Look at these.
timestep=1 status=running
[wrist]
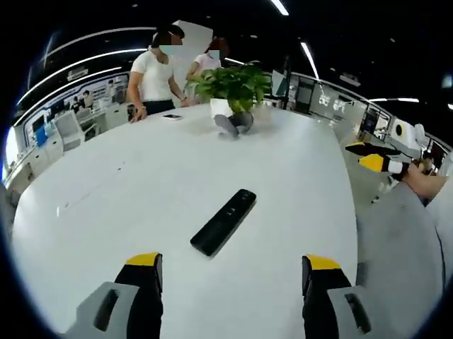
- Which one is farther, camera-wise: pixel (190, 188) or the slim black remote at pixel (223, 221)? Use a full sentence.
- Between pixel (190, 188) and the slim black remote at pixel (223, 221), the greater distance from the camera belongs to pixel (190, 188).
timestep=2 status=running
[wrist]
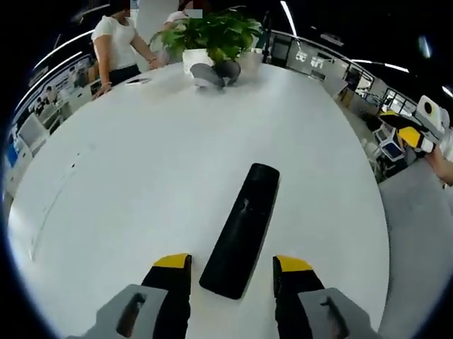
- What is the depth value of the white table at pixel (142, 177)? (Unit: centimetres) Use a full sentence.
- The white table at pixel (142, 177) appears at a camera distance of 17.2 cm.
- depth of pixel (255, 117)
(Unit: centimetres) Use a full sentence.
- By my estimate, pixel (255, 117) is 29.2 cm from the camera.
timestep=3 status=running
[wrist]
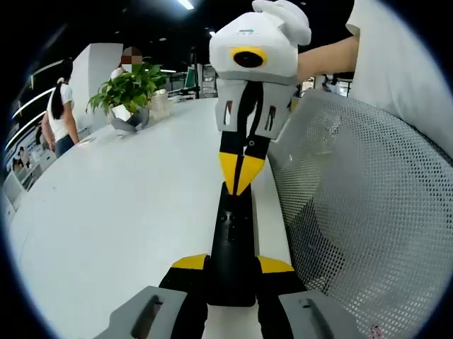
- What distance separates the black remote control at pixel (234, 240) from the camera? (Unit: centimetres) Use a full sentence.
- From the lens, the black remote control at pixel (234, 240) is about 13.4 cm away.
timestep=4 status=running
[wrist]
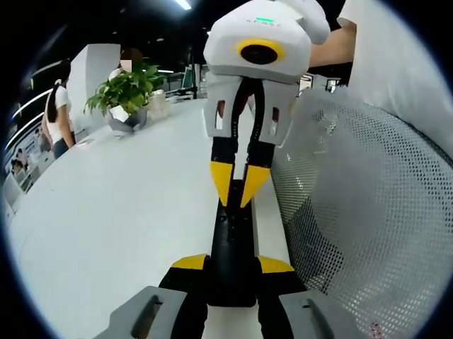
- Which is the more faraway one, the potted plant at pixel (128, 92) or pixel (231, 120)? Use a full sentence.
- Between pixel (231, 120) and the potted plant at pixel (128, 92), the one that lies farther from the camera is the potted plant at pixel (128, 92).
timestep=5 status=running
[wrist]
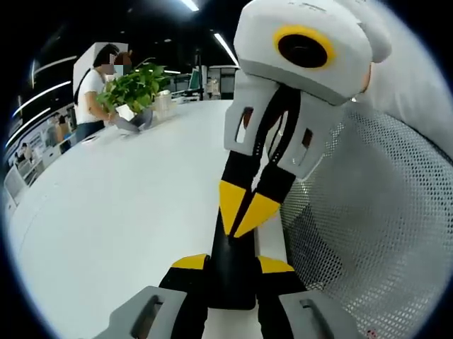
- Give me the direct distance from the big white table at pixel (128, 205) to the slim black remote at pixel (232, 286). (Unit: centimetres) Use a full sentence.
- The slim black remote at pixel (232, 286) lies at a distance from the big white table at pixel (128, 205) of about 18.4 cm.
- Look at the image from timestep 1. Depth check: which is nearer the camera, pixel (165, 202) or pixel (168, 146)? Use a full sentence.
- Of pixel (165, 202) and pixel (168, 146), nearest the camera position is pixel (165, 202).
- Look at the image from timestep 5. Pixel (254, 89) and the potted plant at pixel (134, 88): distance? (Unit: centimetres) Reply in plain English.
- Straight-line distance, pixel (254, 89) to the potted plant at pixel (134, 88): 62.2 cm.
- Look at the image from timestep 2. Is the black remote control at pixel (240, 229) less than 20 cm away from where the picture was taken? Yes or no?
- yes
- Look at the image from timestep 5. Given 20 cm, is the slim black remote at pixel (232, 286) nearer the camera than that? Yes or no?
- yes
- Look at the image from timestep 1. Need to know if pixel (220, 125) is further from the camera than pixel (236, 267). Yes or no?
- yes
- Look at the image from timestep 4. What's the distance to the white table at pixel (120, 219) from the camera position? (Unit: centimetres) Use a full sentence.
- The distance from the camera to the white table at pixel (120, 219) comes out to 15.6 cm.
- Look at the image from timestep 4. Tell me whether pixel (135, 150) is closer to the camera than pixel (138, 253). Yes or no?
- no
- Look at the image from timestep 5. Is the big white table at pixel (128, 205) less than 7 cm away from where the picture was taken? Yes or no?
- no
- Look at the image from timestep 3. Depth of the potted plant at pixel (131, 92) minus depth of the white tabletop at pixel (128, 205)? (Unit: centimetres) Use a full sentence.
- Behind the white tabletop at pixel (128, 205), at a greater camera distance, sits the potted plant at pixel (131, 92), by 23.9 cm.
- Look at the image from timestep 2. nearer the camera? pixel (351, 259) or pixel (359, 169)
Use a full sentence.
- When pixel (351, 259) and pixel (359, 169) are compared by distance to the camera, the closer is pixel (351, 259).
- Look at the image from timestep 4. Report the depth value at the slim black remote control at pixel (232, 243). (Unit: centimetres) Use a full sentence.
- Looking through the camera, the slim black remote control at pixel (232, 243) is about 13.2 cm away.
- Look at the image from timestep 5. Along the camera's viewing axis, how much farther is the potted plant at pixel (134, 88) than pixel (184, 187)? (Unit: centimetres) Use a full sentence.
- The camera's distance to the potted plant at pixel (134, 88) is greater than its distance to pixel (184, 187) by 20.2 cm.
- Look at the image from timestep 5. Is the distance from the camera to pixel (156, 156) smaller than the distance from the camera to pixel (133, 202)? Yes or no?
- no
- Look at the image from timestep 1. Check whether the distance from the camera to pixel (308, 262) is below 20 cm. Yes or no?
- yes
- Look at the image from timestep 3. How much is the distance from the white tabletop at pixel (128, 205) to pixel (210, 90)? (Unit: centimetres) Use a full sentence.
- The white tabletop at pixel (128, 205) and pixel (210, 90) sit about 683.8 cm from each other.
